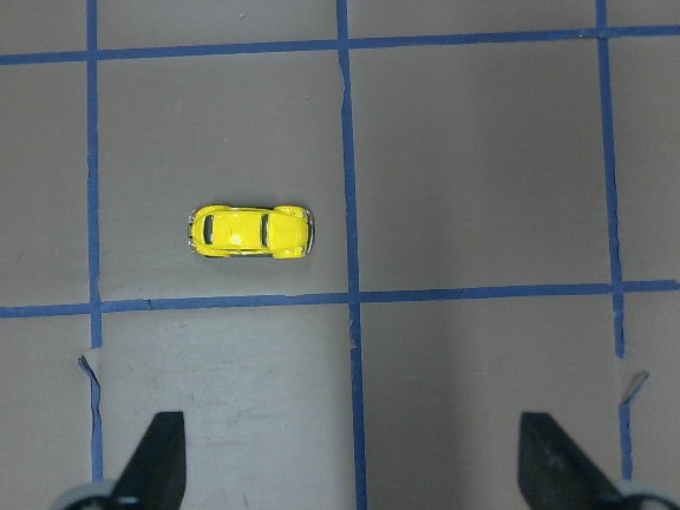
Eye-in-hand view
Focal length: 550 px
How wide does the yellow beetle car measure? Tell me briefly.
=> roughly 4.2 centimeters
